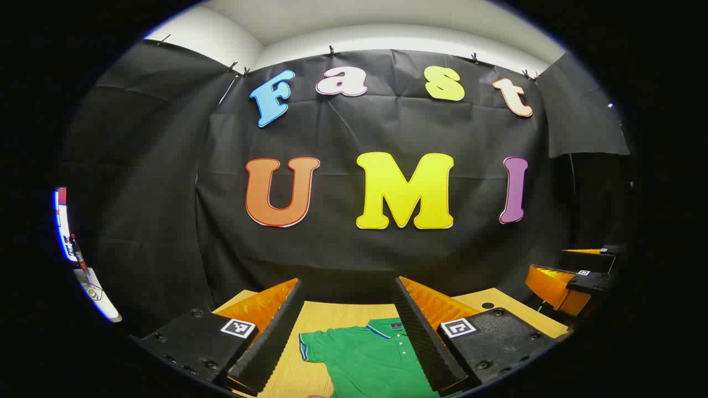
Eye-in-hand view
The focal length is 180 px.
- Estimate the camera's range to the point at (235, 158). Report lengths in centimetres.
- 57.6 centimetres
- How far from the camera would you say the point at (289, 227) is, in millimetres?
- 564 millimetres
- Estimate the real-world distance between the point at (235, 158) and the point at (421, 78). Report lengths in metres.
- 0.892 metres
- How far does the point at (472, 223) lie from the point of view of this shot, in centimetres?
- 54.6 centimetres
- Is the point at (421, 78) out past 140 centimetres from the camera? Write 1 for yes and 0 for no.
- 0
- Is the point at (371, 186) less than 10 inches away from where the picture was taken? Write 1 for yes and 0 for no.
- 0
